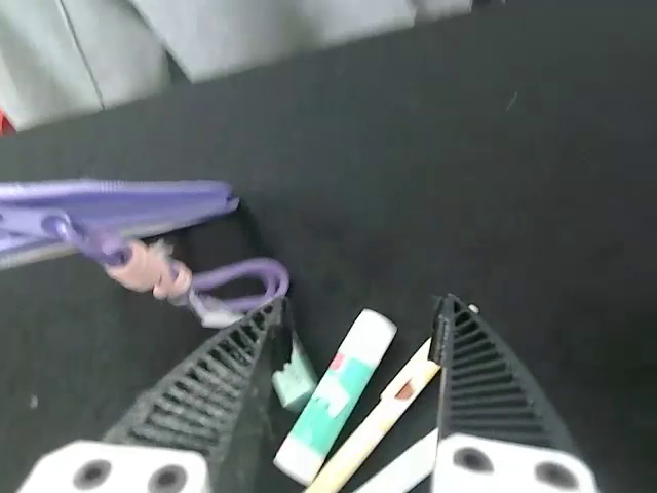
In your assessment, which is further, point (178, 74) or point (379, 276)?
point (178, 74)

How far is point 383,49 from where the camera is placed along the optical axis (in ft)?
1.245

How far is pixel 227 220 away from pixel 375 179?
4.50 inches

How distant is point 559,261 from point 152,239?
0.912ft

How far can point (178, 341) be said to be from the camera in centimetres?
29.9

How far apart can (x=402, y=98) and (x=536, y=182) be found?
4.87 inches

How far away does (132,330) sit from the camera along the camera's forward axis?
32.1 cm

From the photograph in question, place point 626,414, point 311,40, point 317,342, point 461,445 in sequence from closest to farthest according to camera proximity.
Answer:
point 461,445 < point 626,414 < point 317,342 < point 311,40

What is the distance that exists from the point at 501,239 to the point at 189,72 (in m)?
0.584

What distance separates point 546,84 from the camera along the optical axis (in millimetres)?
291

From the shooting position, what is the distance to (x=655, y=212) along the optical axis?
0.735ft

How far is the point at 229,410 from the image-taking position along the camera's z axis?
9.0 cm

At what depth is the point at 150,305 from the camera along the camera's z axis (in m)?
0.327

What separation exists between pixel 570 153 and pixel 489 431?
221 mm

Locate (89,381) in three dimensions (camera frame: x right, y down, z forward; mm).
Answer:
(-155, 93, 311)

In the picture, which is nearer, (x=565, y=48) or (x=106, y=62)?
(x=565, y=48)

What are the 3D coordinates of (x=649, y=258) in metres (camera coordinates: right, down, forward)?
(0.150, 0.007, 0.214)

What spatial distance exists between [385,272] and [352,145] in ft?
0.365

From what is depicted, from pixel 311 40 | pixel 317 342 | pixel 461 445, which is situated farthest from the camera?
pixel 311 40

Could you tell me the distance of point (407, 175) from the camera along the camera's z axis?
298 mm

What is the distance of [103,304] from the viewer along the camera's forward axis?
348mm

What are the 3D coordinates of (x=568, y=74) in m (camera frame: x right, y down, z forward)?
(0.152, -0.104, 0.289)
